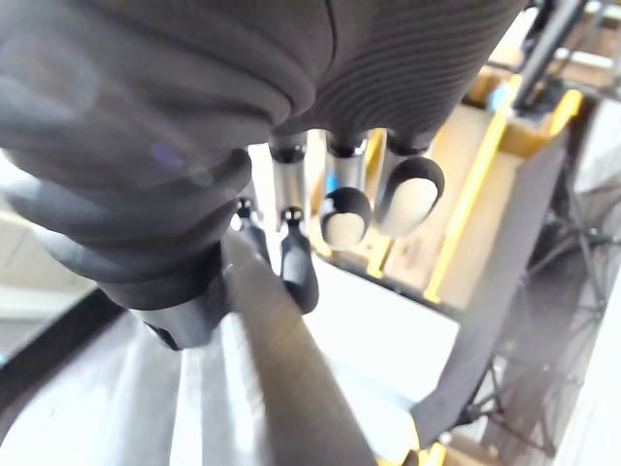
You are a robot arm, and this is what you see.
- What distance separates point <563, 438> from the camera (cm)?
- about 94.0 centimeters
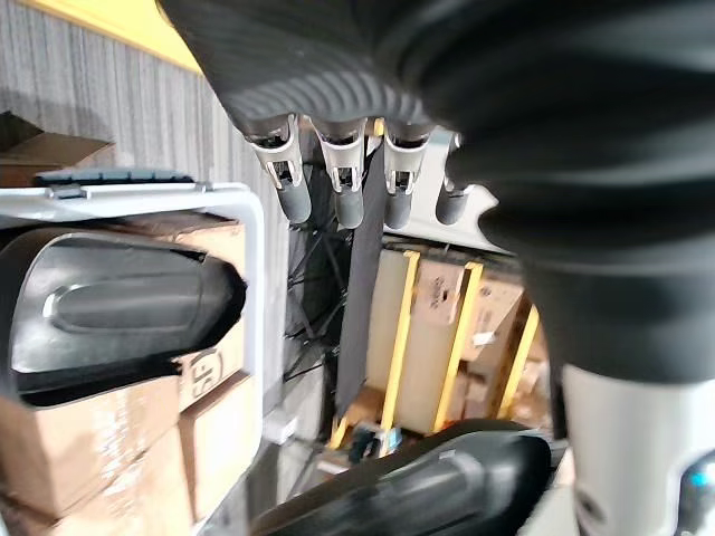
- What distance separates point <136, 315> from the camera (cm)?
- about 33.8 centimeters
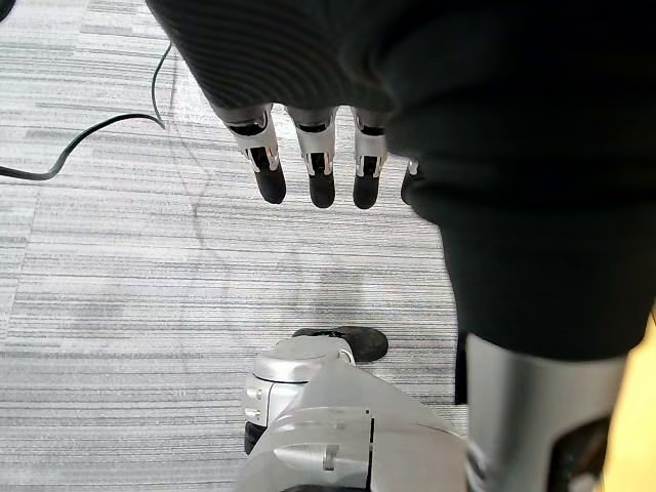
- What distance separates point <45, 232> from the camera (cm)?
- about 57.7 centimeters
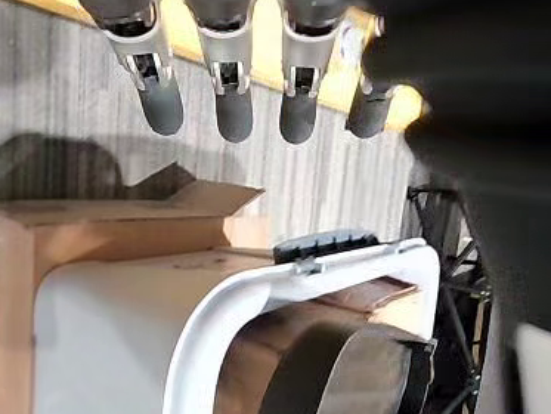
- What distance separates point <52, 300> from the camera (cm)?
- about 46.1 centimeters
